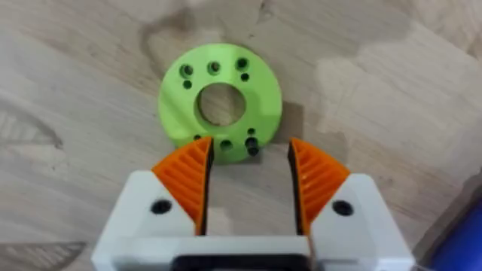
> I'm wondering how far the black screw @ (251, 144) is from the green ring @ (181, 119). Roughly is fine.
2 in
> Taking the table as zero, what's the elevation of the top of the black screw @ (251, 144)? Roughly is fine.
1 in
